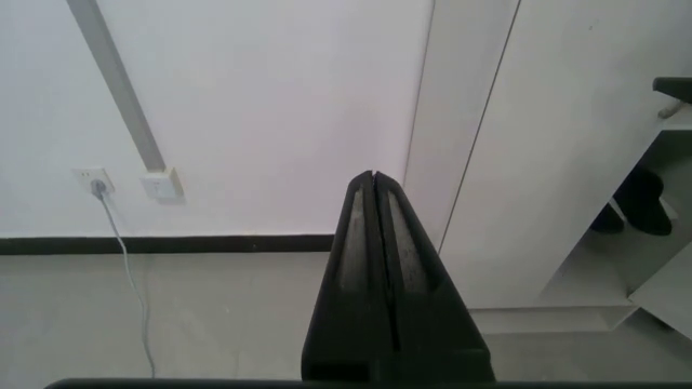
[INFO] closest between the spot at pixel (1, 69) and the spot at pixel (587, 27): spot at pixel (587, 27)
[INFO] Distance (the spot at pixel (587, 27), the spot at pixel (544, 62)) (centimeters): 4.1
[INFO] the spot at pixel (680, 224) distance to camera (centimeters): 55.8
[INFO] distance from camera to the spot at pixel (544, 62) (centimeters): 32.6
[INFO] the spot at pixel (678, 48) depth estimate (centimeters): 33.0
